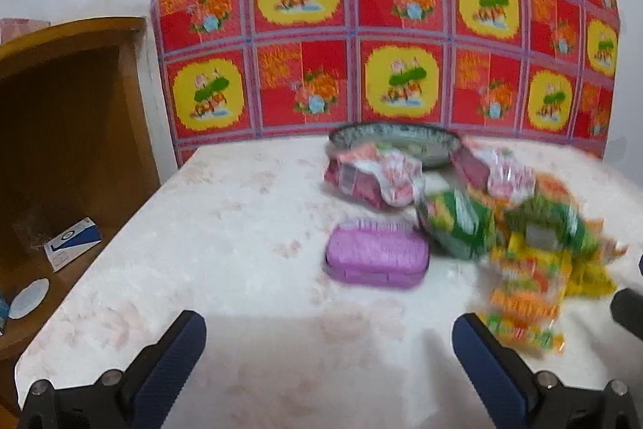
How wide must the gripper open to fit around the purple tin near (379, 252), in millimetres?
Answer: 57 millimetres.
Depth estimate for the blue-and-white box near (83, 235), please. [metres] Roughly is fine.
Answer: 0.40 metres.
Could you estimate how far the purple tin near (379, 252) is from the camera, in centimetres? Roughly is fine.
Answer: 16 centimetres.
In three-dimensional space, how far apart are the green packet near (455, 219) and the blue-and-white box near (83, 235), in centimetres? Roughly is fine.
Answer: 57 centimetres.
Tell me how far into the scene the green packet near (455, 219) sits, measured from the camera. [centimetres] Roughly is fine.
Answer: 16 centimetres.
